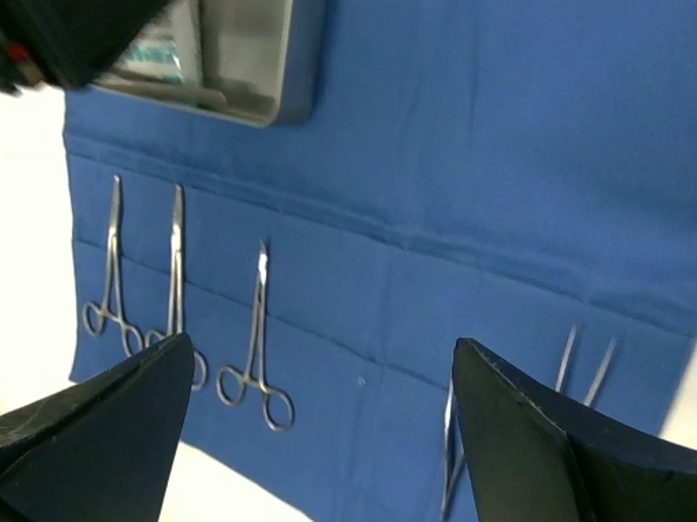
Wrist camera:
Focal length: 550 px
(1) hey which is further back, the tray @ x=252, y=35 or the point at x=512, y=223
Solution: The tray @ x=252, y=35 is further.
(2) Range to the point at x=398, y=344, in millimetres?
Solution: Estimated at 288 millimetres.
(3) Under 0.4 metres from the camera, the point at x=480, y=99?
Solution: yes
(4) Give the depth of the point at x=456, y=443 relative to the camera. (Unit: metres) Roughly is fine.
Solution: 0.28 metres or so.
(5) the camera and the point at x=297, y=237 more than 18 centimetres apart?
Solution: yes
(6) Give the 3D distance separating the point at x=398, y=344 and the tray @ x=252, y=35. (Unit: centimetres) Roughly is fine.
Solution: Approximately 19 centimetres.
